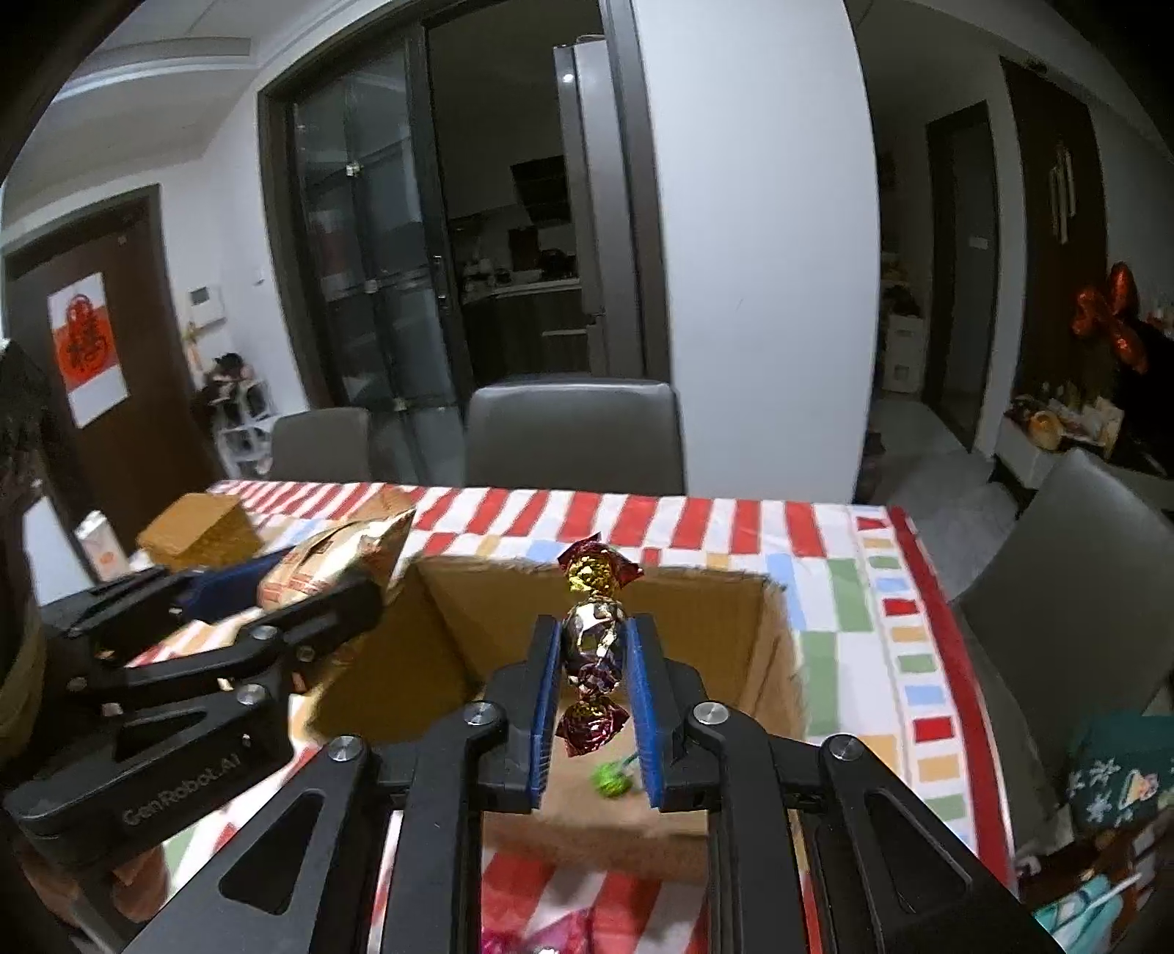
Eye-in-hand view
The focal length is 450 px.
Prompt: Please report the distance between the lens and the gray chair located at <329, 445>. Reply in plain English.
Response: Relative to the camera, the gray chair located at <329, 445> sits at a depth of 78.5 centimetres.

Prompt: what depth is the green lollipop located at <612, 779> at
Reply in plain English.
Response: The depth of the green lollipop located at <612, 779> is 27.1 centimetres.

